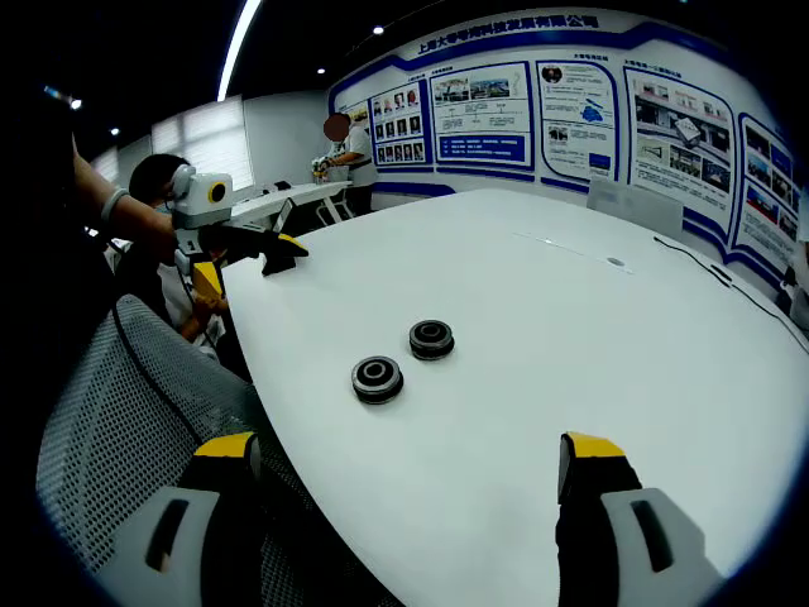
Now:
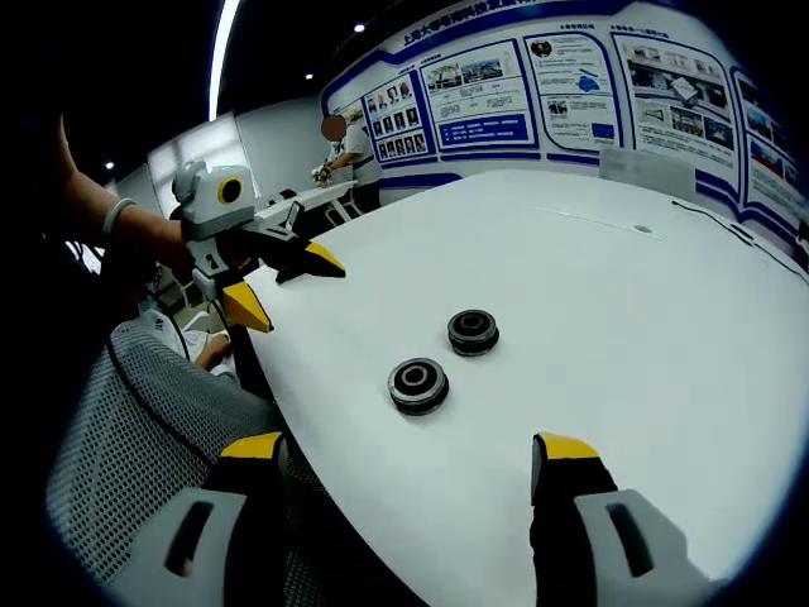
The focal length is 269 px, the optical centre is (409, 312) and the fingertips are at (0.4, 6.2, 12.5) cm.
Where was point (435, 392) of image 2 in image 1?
[391, 386]
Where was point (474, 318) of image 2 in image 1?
[433, 327]
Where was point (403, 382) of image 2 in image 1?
[364, 375]
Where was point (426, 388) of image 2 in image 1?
[383, 381]
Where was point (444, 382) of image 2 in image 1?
[399, 378]
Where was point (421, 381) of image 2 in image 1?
[379, 375]
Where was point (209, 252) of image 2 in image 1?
[190, 239]
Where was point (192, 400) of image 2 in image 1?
[182, 370]
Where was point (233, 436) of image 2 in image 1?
[214, 409]
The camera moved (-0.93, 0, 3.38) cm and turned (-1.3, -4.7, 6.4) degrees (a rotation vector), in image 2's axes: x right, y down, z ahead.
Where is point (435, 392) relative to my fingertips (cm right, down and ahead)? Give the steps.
In image 1: (391, 386)
Lens distortion: too large to triangulate
Depth ≈ 17.6 cm
Right of the camera ≈ 1.8 cm
Down from the camera ≈ 5.5 cm
From the fingertips = (right, down, depth) − fingertips = (1.8, 5.5, 17.6) − (0.4, 6.2, 12.5) = (1.4, -0.7, 5.1) cm
If I closed now, would that point be between the fingertips? no
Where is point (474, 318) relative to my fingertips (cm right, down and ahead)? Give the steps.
In image 1: (433, 327)
Lens distortion: too large to triangulate
Depth ≈ 22.7 cm
Right of the camera = (x − centre x) × depth ÷ focal length = (474 − 409) × 22.7 ÷ 269 = 5.5 cm
Down from the camera = (y − centre y) × depth ÷ focal length = (318 − 312) × 22.7 ÷ 269 = 0.5 cm
From the fingertips = (right, down, depth) − fingertips = (5.5, 0.5, 22.7) − (0.4, 6.2, 12.5) = (5.1, -5.7, 10.2) cm
If I closed now, would that point be between the fingertips? no
